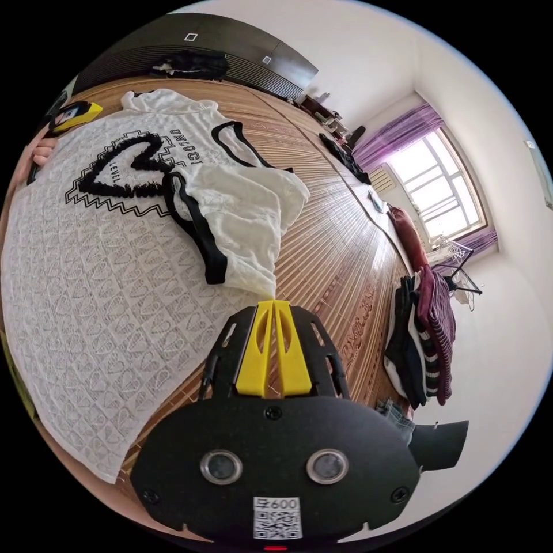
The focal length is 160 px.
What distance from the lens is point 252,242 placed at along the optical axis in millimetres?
259

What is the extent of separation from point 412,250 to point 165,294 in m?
1.572

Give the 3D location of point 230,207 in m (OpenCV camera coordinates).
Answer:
(-0.083, -0.136, 0.265)

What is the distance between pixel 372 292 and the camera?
1.469 ft

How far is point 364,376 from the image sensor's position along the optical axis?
31.0 centimetres

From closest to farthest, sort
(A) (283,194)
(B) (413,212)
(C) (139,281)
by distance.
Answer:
(C) (139,281), (A) (283,194), (B) (413,212)

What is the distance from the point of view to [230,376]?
0.061 metres

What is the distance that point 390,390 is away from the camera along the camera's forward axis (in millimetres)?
371

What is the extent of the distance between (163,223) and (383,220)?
1172 mm

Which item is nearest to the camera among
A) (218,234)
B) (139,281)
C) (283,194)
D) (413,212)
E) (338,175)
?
(139,281)

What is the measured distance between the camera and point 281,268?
0.307 meters

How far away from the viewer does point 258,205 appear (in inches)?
11.76

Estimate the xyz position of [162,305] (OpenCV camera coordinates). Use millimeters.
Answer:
(-142, 26, 170)

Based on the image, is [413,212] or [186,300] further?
[413,212]

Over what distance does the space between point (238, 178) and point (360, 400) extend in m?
0.550

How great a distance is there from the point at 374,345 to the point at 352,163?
4.604ft

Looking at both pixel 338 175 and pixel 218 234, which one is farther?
pixel 338 175

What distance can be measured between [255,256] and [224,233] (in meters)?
0.063

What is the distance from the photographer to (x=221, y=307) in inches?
8.32

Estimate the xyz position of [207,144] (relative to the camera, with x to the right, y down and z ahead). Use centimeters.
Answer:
(-16.4, -32.5, 27.5)

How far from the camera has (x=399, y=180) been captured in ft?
9.946

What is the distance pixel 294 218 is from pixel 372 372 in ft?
1.380

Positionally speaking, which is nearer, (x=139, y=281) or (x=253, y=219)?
(x=139, y=281)
